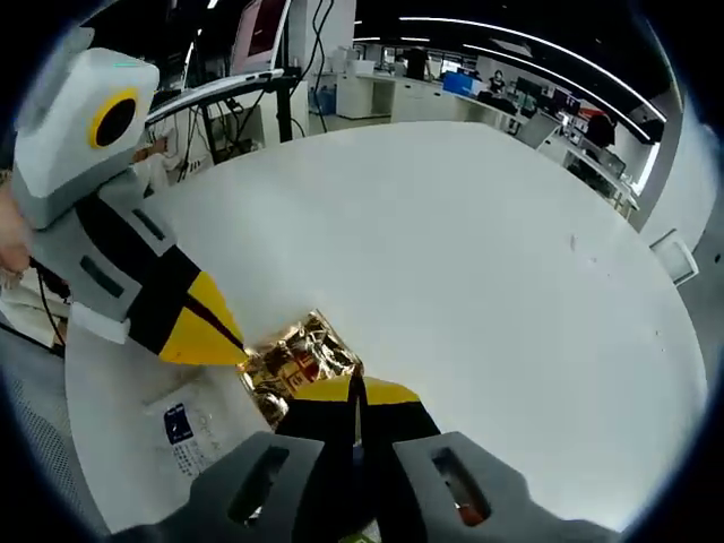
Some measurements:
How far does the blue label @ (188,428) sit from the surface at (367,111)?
147.2 inches.
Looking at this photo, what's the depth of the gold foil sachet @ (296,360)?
5.1 inches.
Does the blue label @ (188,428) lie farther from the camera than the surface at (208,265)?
No.
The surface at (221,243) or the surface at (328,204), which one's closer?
The surface at (221,243).
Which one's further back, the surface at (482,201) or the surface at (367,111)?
The surface at (367,111).
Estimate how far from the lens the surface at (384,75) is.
96.9 inches.
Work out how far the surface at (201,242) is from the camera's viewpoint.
7.6 inches.
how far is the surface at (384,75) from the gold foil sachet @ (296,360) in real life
143.5 inches.
